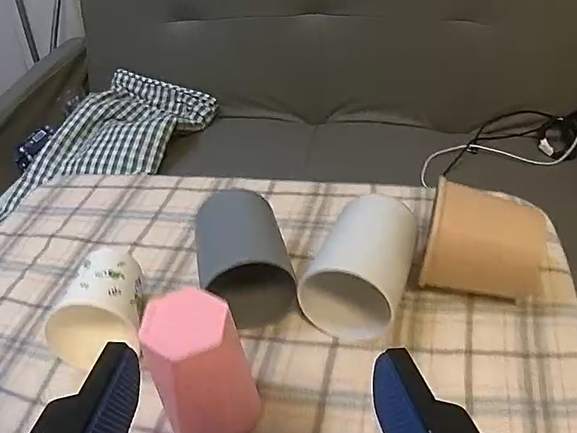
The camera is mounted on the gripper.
The pink hexagonal cup at [201, 370], compared to the tan cup at [482, 244], appears on the left side in the image.
In the frame, the tan cup at [482, 244] relative to the dark grey cup at [243, 251] is on the right.
Along the image's vertical axis, the pink hexagonal cup at [201, 370] is displaced from the tan cup at [482, 244] in this direction: down.
